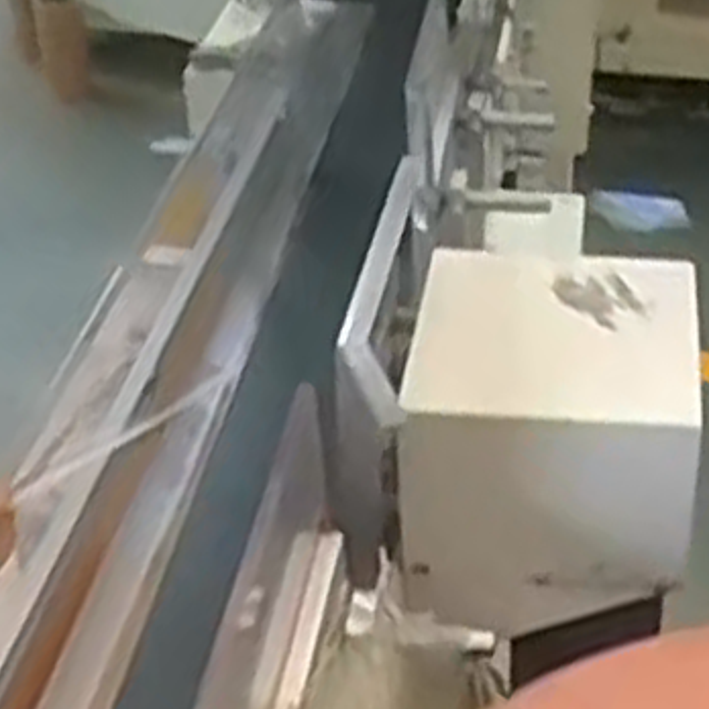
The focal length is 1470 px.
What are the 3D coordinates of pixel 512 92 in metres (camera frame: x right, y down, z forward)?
(0.129, -0.212, 1.197)

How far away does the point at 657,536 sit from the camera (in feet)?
2.447

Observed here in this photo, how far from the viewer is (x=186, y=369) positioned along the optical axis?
2.801ft

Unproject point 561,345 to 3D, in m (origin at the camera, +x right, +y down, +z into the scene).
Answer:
(0.110, -0.005, 0.773)

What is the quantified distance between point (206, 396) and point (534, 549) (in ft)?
0.751

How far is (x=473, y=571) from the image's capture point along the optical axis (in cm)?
77.0

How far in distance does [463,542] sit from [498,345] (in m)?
0.107

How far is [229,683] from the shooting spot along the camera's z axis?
0.563 metres

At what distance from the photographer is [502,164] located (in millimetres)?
1249

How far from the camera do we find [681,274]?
32.26 inches

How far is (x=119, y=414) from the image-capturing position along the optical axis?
737 mm

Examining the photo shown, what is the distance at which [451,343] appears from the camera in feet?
2.578

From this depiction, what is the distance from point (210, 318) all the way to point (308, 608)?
0.326m

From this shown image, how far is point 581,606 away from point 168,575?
0.737 feet

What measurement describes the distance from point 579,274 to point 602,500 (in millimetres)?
149

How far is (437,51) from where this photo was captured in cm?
103.2

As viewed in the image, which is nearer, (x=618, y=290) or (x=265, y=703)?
(x=265, y=703)

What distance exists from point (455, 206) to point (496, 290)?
0.117 meters

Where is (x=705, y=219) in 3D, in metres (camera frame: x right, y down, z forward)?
(0.687, -0.267, 2.833)
